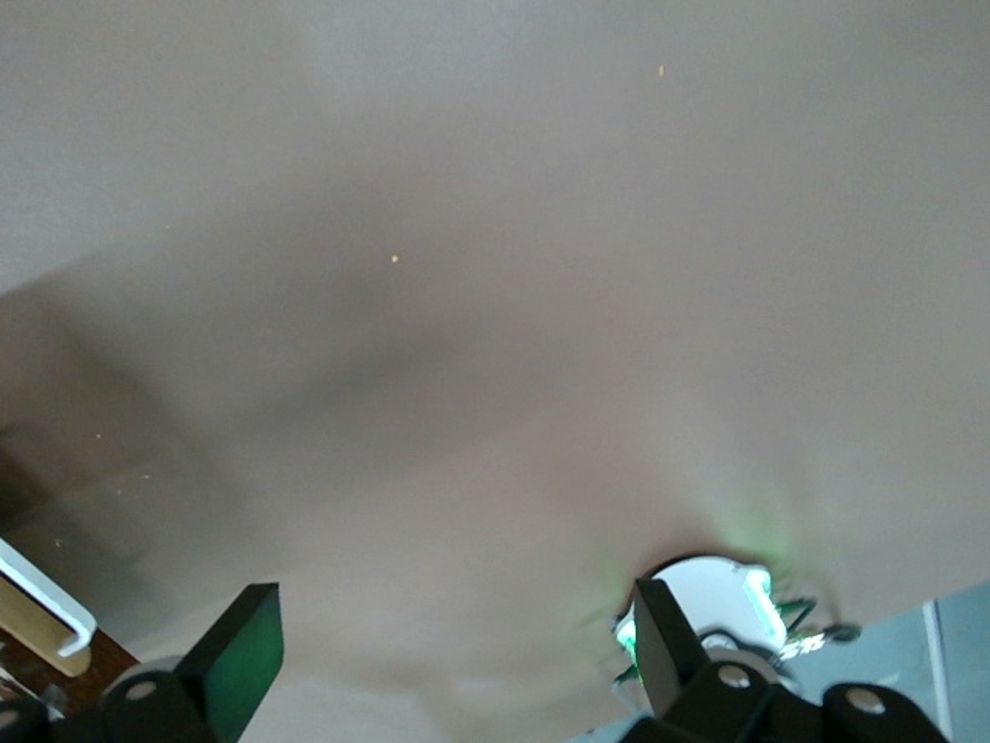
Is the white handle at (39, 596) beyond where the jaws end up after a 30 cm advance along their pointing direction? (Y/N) N
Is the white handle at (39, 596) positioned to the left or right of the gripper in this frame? Left
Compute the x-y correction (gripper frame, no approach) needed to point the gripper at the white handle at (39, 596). Left by 31.1 cm, down by 12.6 cm
